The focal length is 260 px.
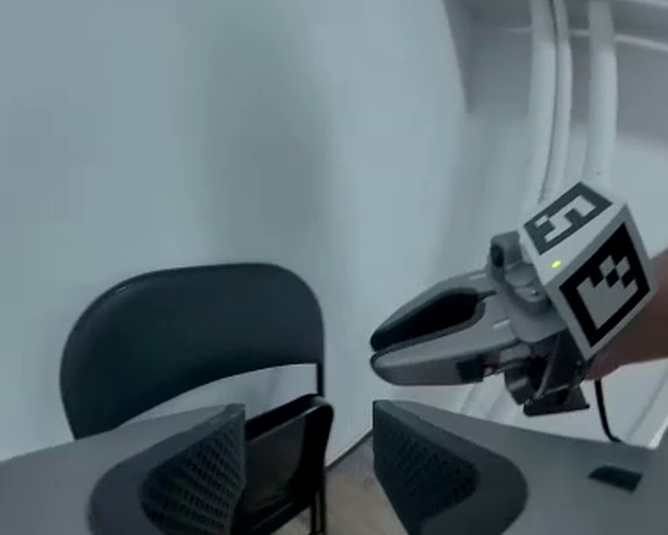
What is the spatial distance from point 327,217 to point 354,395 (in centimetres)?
70.4

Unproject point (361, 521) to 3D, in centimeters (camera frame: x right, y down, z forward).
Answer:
(13.2, 101.7, 81.9)

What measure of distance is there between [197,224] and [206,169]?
81mm

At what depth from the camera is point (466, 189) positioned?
40.55 inches

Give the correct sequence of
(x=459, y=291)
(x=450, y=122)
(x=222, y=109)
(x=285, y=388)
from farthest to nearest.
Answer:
(x=450, y=122)
(x=285, y=388)
(x=222, y=109)
(x=459, y=291)

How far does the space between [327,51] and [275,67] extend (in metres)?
0.136

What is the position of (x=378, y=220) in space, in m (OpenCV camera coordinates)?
(0.122, -0.127, 0.717)

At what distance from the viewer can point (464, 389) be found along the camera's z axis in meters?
0.950

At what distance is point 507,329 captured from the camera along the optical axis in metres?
0.148

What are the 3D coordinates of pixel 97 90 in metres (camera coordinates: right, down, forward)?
(-0.267, -0.210, 0.207)

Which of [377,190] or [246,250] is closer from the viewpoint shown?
[246,250]

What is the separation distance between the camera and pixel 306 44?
0.395 m

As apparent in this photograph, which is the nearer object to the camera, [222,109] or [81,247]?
[81,247]

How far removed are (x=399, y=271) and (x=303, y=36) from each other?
2.332 feet

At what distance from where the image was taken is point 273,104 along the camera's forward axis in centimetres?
39.1

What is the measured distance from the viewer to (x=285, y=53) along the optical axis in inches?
14.66

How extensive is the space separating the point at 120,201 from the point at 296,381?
1.821ft

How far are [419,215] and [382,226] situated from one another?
8.73 inches

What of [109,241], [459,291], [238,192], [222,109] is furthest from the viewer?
[238,192]

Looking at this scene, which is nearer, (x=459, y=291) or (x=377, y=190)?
(x=459, y=291)

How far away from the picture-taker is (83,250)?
0.818ft

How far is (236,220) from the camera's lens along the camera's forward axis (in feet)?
1.342

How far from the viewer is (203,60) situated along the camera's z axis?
0.939 feet
